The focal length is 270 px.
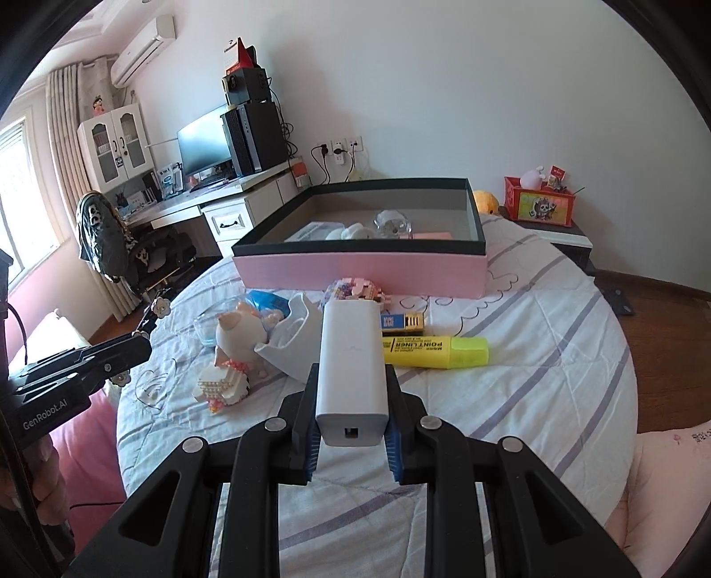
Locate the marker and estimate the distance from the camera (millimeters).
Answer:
(436, 351), 187 millimeters

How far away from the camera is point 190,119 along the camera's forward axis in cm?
139.1

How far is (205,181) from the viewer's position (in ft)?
4.95

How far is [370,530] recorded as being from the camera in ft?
0.36

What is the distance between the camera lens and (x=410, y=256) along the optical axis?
0.24 metres

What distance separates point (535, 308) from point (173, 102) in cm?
241.4

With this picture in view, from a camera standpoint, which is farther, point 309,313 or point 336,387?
point 309,313

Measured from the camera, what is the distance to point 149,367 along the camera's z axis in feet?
0.79

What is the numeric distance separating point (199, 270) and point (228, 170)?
98.0 cm

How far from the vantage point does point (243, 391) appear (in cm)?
19.4

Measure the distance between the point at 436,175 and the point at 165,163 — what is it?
2.13m

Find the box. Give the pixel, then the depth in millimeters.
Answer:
(360, 271), 267 millimeters

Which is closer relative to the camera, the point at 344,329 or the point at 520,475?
the point at 520,475

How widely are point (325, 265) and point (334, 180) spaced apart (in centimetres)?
132.4

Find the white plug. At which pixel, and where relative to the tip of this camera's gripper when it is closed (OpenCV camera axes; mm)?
[351, 369], offset (-1, -14, -36)

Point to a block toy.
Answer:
(222, 387)

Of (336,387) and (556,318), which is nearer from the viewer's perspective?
(336,387)

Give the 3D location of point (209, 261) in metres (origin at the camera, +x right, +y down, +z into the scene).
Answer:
(-1.249, -0.383, 2.190)

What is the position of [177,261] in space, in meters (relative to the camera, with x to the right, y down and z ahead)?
(-1.159, -0.289, 1.559)

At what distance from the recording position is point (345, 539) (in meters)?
0.11

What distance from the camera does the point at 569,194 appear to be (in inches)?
34.73
